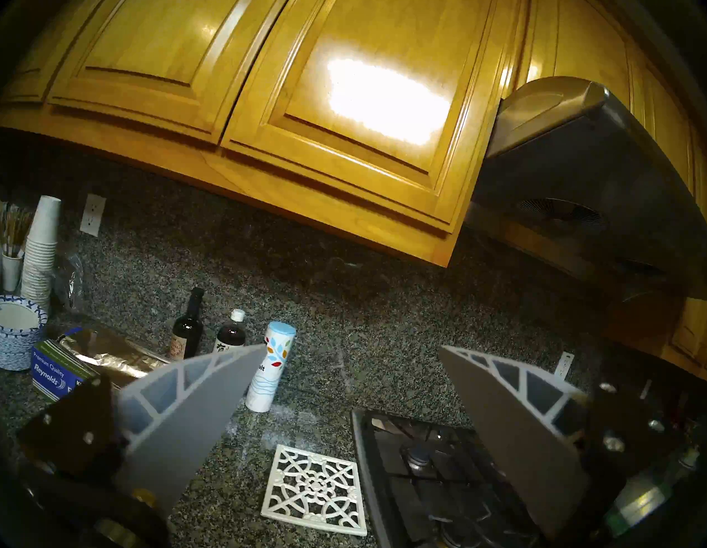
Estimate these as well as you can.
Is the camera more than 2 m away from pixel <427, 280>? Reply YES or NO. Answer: NO.
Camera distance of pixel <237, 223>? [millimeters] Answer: 694 mm.
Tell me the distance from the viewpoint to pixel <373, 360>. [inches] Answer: 31.2 in.
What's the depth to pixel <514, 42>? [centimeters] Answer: 43.9 cm.
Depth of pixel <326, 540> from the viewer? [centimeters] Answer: 34.7 cm.
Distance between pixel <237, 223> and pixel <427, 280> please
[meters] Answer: 0.552 m.
